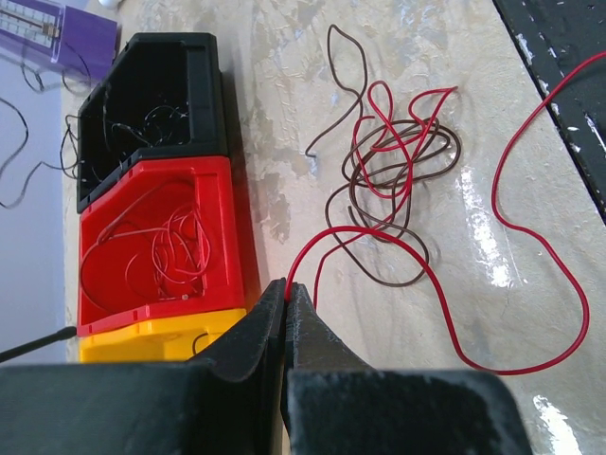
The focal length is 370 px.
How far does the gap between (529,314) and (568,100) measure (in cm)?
10.0

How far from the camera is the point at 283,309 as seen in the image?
112 millimetres

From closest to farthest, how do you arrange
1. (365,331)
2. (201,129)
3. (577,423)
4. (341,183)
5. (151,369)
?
1. (151,369)
2. (577,423)
3. (365,331)
4. (341,183)
5. (201,129)

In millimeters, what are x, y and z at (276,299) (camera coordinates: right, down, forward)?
(-11, 22, 120)

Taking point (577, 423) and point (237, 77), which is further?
point (237, 77)

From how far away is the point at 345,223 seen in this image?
24.7 centimetres

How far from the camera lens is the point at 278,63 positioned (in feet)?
1.004

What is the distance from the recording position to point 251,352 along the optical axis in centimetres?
8.1

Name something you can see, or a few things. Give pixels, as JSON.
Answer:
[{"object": "red bin", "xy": [241, 246]}]

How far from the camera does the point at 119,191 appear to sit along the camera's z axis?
30.8 centimetres

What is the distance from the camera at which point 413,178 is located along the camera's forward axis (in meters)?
0.217

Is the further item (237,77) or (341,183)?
(237,77)

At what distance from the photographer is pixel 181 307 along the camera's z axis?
0.260m

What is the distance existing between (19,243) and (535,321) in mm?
758

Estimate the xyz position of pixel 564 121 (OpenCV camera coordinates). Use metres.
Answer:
(0.118, -0.050, 0.168)

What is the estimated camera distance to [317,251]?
0.261 meters

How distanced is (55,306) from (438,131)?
687 mm

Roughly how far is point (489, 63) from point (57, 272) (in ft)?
2.385
